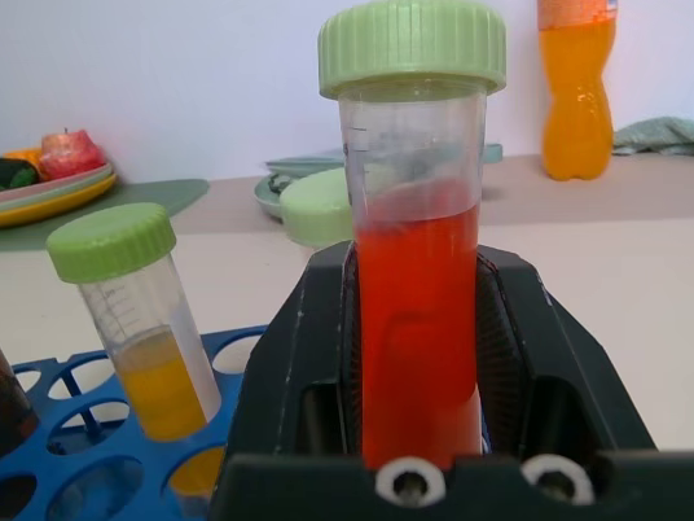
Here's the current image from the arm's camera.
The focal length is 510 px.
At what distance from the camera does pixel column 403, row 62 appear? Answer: 7.3 cm
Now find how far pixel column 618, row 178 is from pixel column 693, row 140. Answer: 8.2 cm
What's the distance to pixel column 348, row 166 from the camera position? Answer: 8.9 cm
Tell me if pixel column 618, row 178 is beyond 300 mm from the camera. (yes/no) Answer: yes
